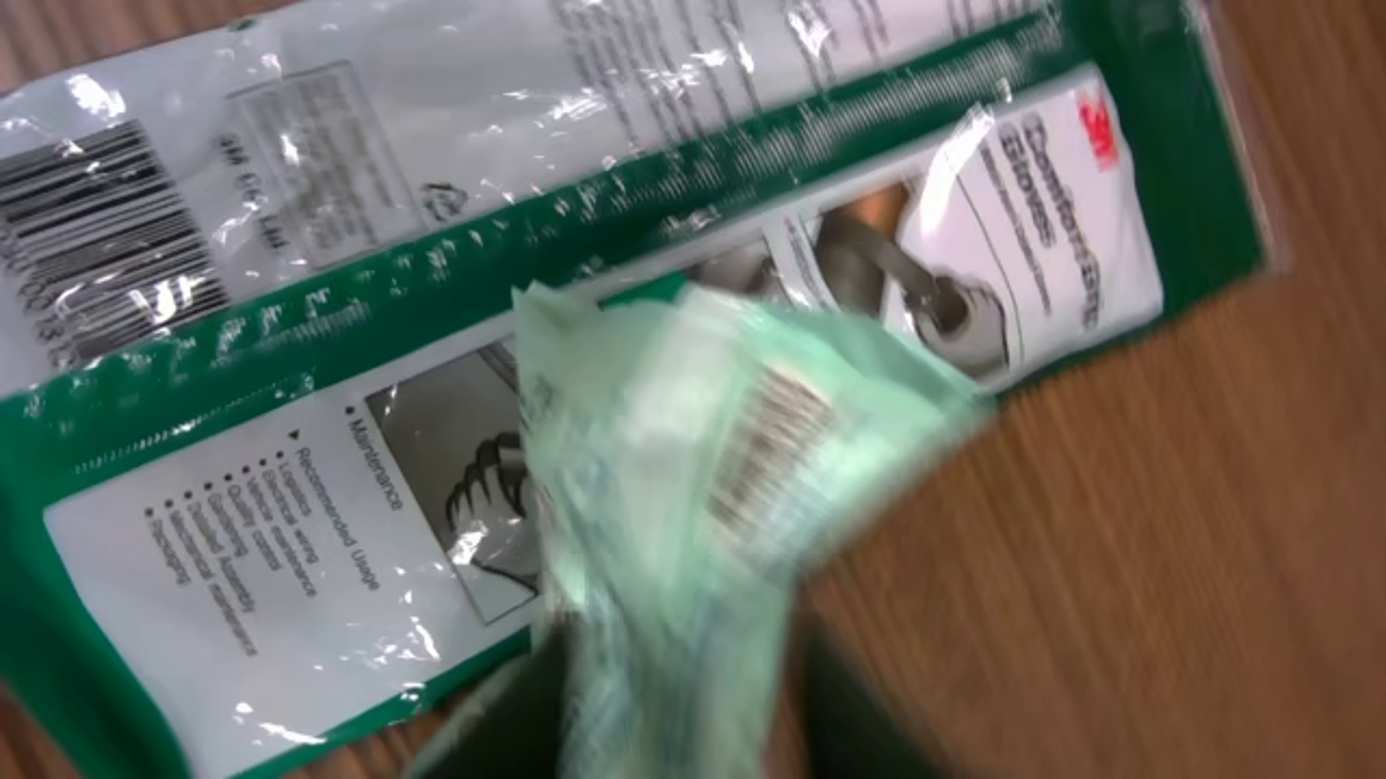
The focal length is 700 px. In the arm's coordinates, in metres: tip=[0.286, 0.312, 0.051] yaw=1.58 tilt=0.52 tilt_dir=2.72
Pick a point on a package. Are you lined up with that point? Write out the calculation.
Package: at (267, 550)
Where the gripper would land: (625, 562)
Error right in the image ≈ -0.069 m
Error up in the image ≈ 0.005 m
Image right, in the arm's axes = (cos(yaw), sin(yaw)) = (cos(1.58), sin(1.58)) = (-0.009, 1.000)
Image up, in the arm's axes = (-sin(yaw), cos(yaw)) = (-1.000, -0.009)
Move = error right × image right + error up × image up = -0.069 × (-0.009, 1.000) + 0.005 × (-1.000, -0.009) = (-0.004, -0.069) m
New position = tip + move = (0.286, 0.312) + (-0.004, -0.069) = (0.282, 0.243) m
Distance to move = √((-0.004)² + (-0.069)²) = 0.069 m
Lined up (within 0.02 m)? 0.069 ≥ 0.02, so no
